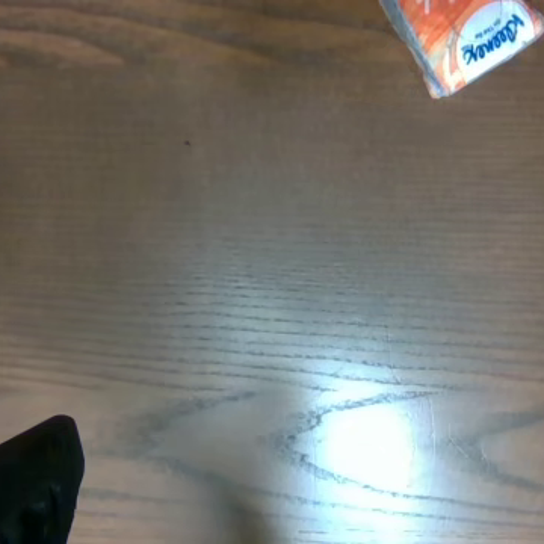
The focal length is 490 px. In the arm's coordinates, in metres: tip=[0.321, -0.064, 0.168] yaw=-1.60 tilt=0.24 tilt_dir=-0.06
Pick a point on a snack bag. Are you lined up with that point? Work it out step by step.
Snack bag: at (463, 35)
Where the gripper would land: (310, 264)
Offset right in the image ≈ 0.064 m
Offset up in the image ≈ 0.108 m
Image right, in the arm's axes = (cos(yaw), sin(yaw)) = (cos(-1.60), sin(-1.60)) = (-0.029, -1.000)
Image up, in the arm's axes = (-sin(yaw), cos(yaw)) = (1.000, -0.029)
Move = offset right × image right + offset up × image up = 0.064 × (-0.029, -1.000) + 0.108 × (1.000, -0.029) = (0.106, -0.067) m
New position = tip + move = (0.321, -0.064) + (0.106, -0.067) = (0.427, -0.131) m
Distance to move = √(0.106² + (-0.067)²) = 0.125 m
Lined up (within 0.02 m)? 0.125 ≥ 0.02, so no
